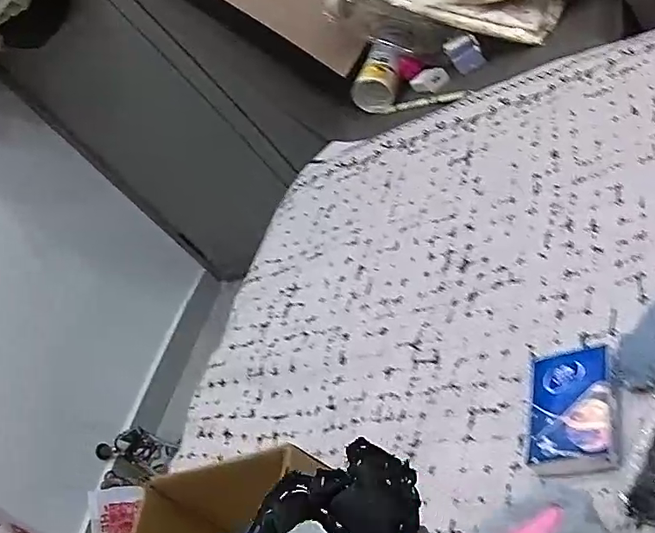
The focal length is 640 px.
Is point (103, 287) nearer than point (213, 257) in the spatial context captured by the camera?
Yes

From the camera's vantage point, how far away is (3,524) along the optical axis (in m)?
1.30

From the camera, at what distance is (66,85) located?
1.49m

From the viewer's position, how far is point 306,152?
4.862 feet

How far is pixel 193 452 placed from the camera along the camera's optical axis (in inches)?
22.95

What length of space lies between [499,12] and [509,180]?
347mm

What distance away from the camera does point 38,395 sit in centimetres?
140.3

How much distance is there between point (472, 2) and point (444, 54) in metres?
0.10

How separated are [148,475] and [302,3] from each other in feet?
3.38

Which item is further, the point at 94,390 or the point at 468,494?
the point at 94,390

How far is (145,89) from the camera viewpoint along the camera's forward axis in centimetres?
146.0

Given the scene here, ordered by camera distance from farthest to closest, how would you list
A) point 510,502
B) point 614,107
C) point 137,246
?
1. point 137,246
2. point 614,107
3. point 510,502

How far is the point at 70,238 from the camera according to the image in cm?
157.7

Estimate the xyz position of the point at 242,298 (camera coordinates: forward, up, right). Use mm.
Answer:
(719, -35, -94)

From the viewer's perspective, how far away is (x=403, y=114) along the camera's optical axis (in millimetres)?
880

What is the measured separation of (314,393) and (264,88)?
522mm

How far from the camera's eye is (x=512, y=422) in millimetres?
381

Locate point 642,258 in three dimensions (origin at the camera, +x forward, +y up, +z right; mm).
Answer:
(396, 12, 209)

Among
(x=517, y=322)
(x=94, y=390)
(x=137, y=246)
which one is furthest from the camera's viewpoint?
(x=137, y=246)

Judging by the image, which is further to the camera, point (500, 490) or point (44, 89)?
point (44, 89)

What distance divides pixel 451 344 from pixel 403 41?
2.011 ft

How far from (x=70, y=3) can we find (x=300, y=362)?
1146 millimetres

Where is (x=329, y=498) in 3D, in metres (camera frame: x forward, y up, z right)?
(0.130, -0.049, 0.000)
